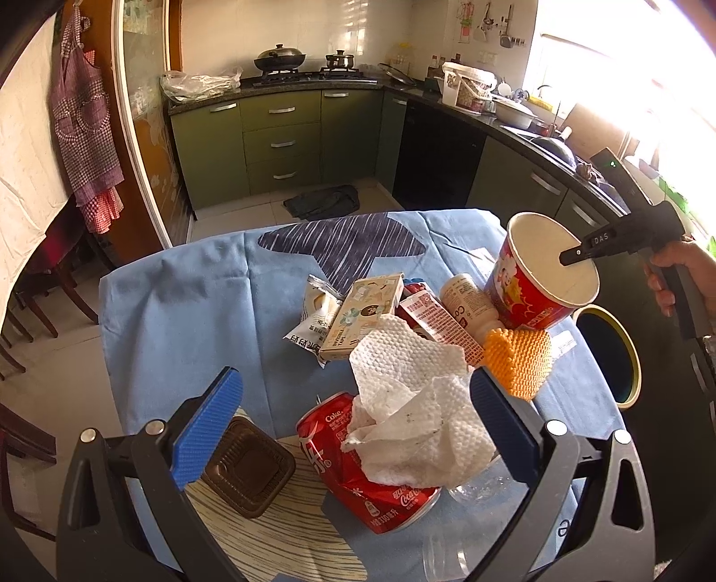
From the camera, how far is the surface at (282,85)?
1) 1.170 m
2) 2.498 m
1) 1.170 m
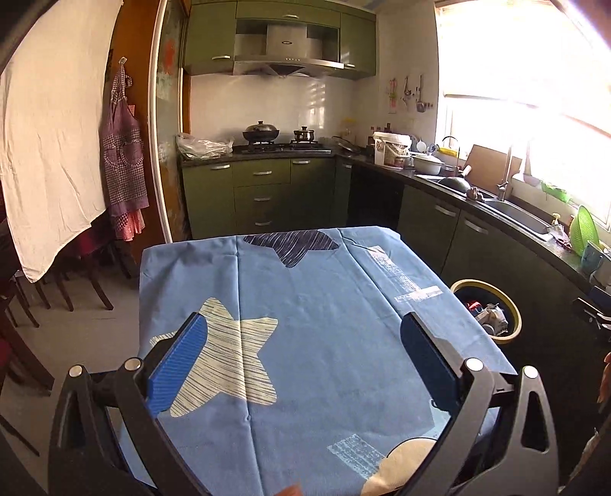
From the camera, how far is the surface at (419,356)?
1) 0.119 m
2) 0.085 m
2) 0.085 m
